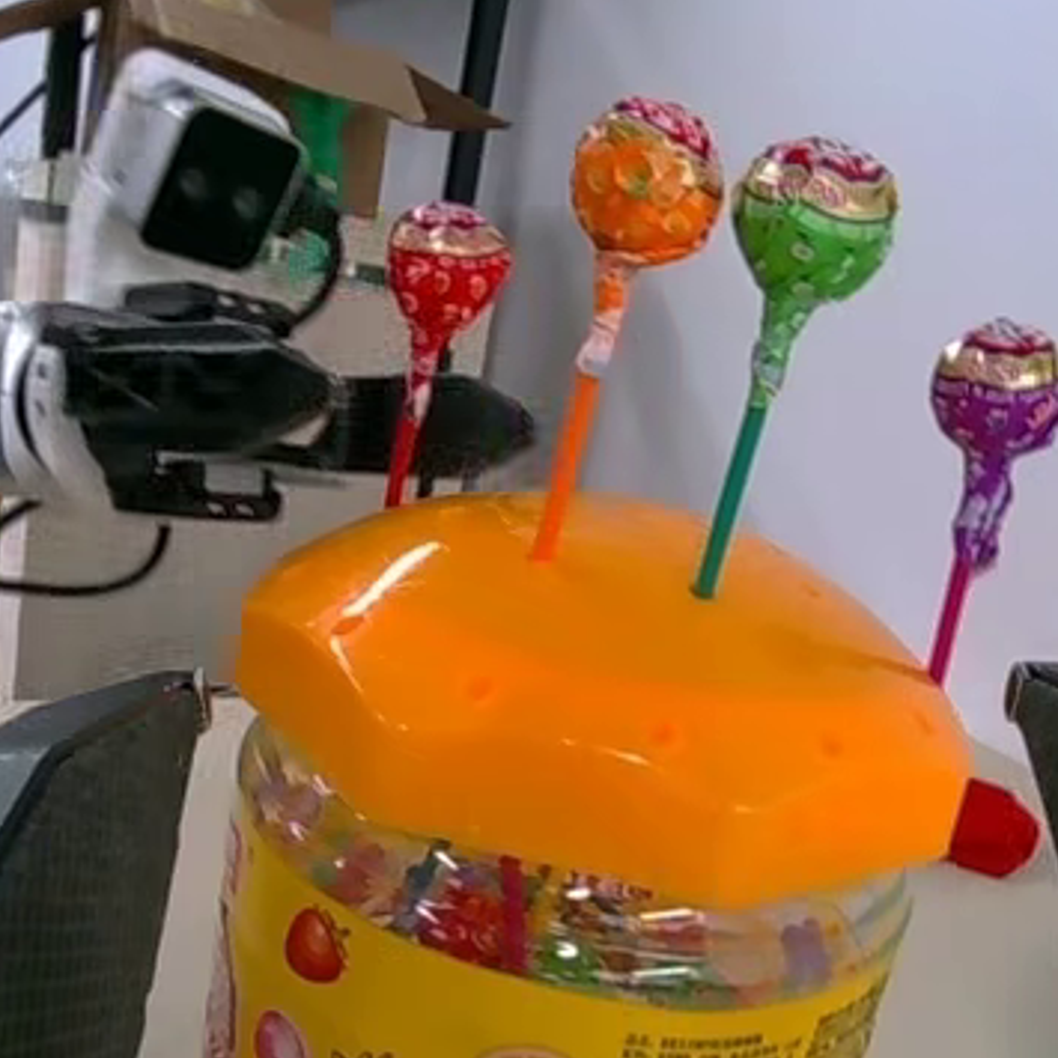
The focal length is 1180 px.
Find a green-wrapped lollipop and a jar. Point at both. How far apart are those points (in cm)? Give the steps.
Green-wrapped lollipop: pixel (818, 201), depth ~ 17.8 cm
Jar: pixel (537, 1038), depth ~ 17.2 cm
Gap in the image plane ~ 13.2 cm
Depth gap = 17.8 - 17.2 = 0.6 cm
Straight-line distance = sqrt(gap in the image plane**2 + depth gap**2) = sqrt(13.2**2 + 0.6**2) = 13.2 cm
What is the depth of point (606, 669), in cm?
17.5
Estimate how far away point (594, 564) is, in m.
0.207
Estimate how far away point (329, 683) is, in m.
0.178
